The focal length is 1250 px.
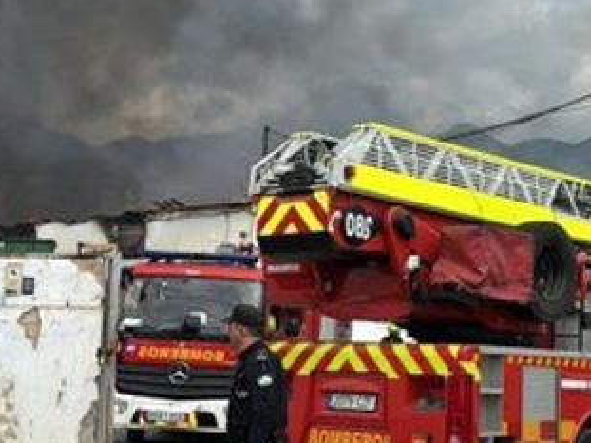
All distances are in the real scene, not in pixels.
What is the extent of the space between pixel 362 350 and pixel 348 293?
78 cm

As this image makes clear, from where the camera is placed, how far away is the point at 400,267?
29.9 ft

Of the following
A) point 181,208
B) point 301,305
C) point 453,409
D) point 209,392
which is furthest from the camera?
point 181,208

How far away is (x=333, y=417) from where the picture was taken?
9034mm

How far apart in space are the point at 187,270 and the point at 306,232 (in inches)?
230

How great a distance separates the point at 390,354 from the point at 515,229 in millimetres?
1698

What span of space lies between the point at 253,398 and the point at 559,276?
14.9ft

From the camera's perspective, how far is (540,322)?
9.97 metres

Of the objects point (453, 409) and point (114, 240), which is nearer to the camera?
point (453, 409)

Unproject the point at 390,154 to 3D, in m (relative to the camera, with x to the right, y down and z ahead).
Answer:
(0.71, -0.49, 9.27)

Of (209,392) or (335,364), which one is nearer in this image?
(335,364)

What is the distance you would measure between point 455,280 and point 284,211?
1.35 m

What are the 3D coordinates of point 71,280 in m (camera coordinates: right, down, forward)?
(-1.68, 0.44, 9.80)

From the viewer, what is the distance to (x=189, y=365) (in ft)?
45.1

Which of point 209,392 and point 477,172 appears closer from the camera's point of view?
point 477,172

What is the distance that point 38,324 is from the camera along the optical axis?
9.63 metres

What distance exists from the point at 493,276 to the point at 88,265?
312cm

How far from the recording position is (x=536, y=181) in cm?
1060

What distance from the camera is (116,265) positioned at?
391 inches

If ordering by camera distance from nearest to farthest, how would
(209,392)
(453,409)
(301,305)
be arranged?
(453,409) < (301,305) < (209,392)

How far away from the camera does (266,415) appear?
6.16 m

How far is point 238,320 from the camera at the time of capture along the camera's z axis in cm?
644

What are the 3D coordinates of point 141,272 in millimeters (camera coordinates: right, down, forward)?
(-1754, 583, 14822)
